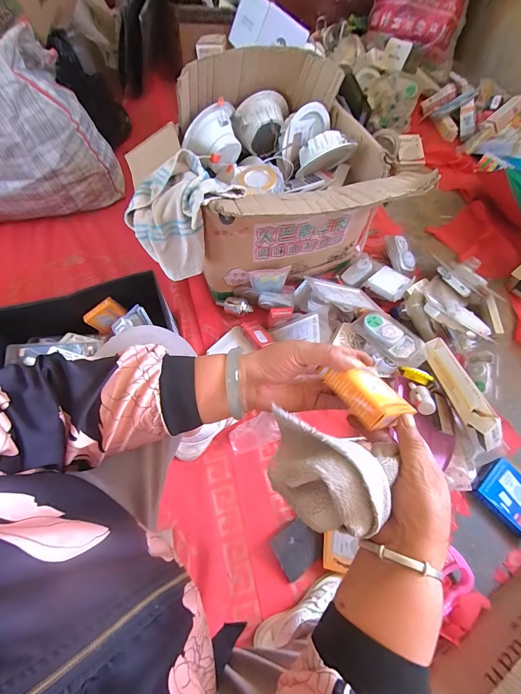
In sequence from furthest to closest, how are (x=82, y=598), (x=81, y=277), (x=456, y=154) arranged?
(x=456, y=154) → (x=81, y=277) → (x=82, y=598)

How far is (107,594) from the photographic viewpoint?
22.0 centimetres

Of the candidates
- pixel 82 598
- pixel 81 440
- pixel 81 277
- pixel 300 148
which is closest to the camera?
pixel 82 598

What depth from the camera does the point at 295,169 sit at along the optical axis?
0.86 metres

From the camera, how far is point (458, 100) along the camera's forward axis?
55.73 inches

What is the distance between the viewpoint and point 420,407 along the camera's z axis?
0.73 meters

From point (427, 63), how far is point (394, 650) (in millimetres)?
2127

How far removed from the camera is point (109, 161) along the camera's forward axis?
3.637 ft

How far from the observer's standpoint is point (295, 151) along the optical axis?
2.713 ft

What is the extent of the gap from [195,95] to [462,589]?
1234mm

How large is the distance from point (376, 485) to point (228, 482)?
0.58 metres

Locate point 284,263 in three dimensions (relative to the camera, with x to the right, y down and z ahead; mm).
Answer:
(64, -228, 862)

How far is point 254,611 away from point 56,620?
0.61 m

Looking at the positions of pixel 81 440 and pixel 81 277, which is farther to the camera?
pixel 81 277

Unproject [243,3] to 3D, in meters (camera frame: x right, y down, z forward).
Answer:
(-0.047, -0.957, 0.880)

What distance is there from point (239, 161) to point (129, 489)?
85.3 centimetres

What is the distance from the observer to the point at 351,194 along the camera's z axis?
0.64 meters

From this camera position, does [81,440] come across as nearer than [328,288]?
Yes

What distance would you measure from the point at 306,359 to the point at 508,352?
3.214 feet

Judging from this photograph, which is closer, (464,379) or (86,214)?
(464,379)

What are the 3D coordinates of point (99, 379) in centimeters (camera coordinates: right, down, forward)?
(-14.9, 3.0, 29.3)

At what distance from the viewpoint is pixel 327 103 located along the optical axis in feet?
2.69

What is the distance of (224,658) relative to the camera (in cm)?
35.2
